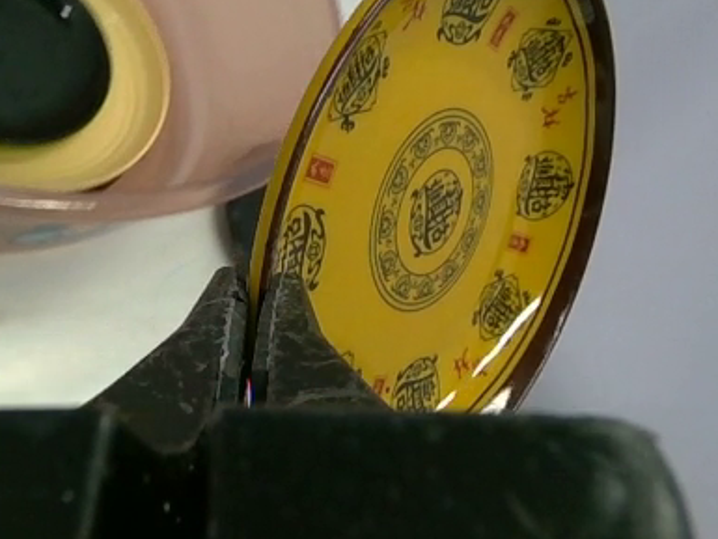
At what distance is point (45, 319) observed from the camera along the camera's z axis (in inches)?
18.32

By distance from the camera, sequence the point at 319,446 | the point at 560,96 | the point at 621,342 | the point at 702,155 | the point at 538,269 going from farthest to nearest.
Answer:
the point at 621,342 → the point at 702,155 → the point at 538,269 → the point at 560,96 → the point at 319,446

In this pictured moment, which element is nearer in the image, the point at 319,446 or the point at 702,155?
the point at 319,446

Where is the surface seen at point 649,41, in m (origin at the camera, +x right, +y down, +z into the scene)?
(0.284, -0.223, 0.725)

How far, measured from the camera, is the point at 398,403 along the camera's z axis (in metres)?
0.211

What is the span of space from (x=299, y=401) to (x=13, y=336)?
42.2cm

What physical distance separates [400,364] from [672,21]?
25.09 inches

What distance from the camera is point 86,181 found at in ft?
1.475

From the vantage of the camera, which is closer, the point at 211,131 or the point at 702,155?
the point at 211,131

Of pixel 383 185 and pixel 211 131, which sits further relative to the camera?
pixel 211 131

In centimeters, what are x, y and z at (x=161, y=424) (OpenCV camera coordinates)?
(-2.0, 1.6, 7.4)

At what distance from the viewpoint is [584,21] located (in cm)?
20.8

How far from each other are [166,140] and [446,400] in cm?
41.7

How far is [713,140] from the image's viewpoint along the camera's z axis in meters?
0.699

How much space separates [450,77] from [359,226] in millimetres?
46

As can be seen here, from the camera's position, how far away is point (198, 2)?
2.019 feet

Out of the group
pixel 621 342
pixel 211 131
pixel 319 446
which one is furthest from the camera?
pixel 621 342

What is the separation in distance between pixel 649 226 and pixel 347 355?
0.629 m

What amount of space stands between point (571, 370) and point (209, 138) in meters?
0.461

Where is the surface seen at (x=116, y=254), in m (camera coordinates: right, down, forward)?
(-0.175, -0.011, 0.517)

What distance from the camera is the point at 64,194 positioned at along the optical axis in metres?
0.332

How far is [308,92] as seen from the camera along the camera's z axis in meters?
0.142

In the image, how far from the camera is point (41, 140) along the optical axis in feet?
1.414
